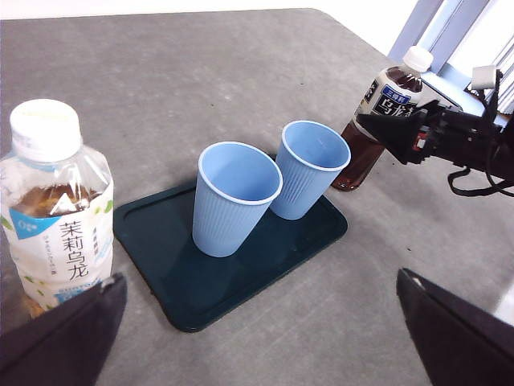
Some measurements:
Query: Seen from the camera, does reaching the white cap at (45, 128) from its right put the hand between the bottle at (393, 94) and the white cap at (45, 128)?
Result: Yes
Query: Which side of the bottle at (393, 94), left or right in the camera view, faces away from the white cap at (45, 128)?
Result: Right
Query: Suppose a lens blur is added that grows stronger with distance from the camera. Which of the white cap at (45, 128) or the bottle at (393, 94) would be more blurred?
Result: The bottle
Query: A robot must accept the correct claim about distance to the camera. Which does it accept: the bottle at (393, 94) is nearer or the white cap at (45, 128) is nearer?
Result: The white cap is nearer
